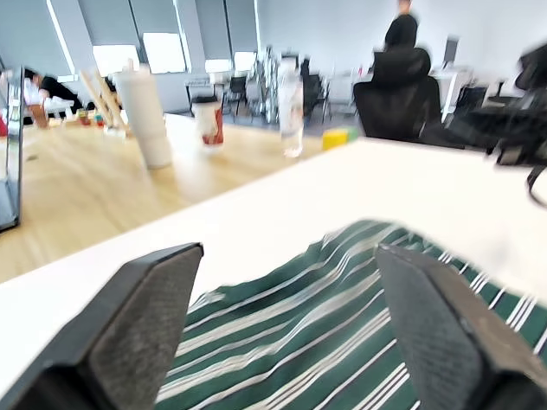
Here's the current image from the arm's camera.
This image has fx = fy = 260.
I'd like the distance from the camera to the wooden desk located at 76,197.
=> 50.2 centimeters.
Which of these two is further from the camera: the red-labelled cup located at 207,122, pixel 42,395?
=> The red-labelled cup located at 207,122.
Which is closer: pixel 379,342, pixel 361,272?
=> Pixel 379,342.
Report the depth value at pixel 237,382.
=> 17.9 centimeters.
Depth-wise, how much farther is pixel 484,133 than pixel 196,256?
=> 12.6 centimeters.
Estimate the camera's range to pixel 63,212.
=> 45.0 centimeters.
